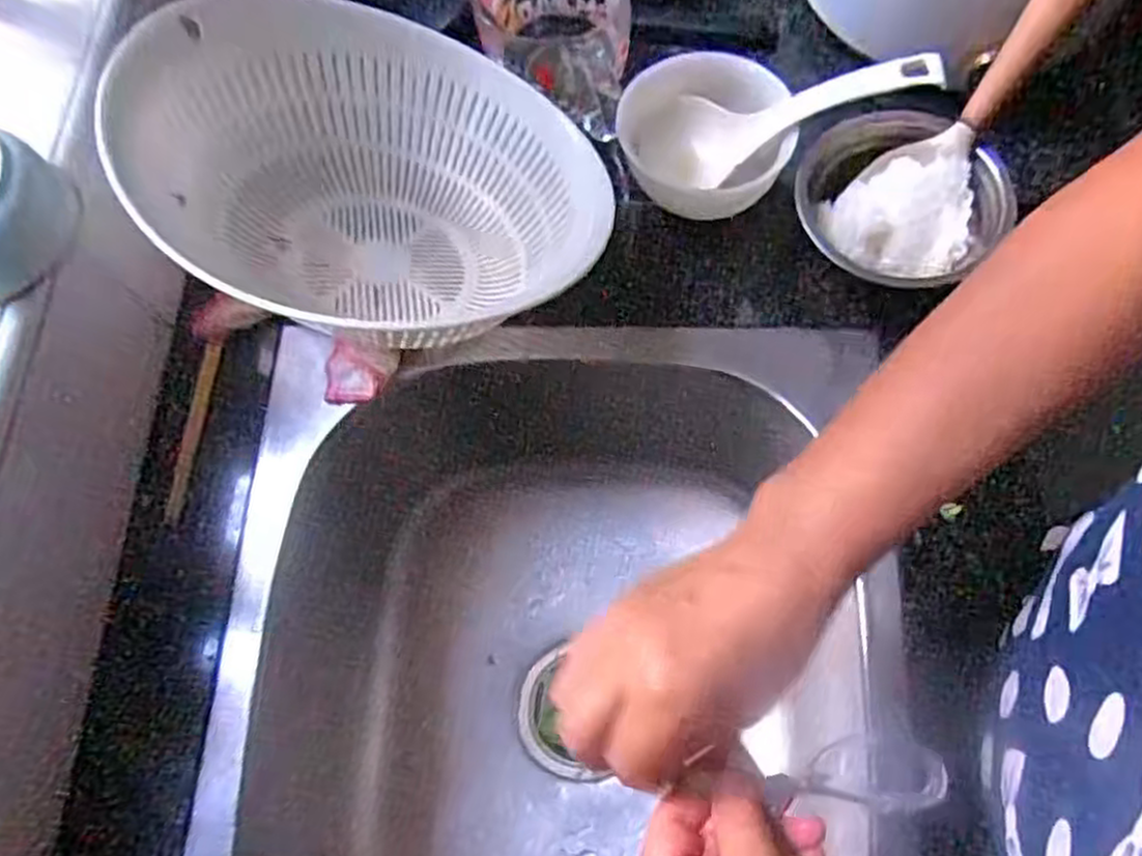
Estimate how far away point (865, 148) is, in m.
0.484
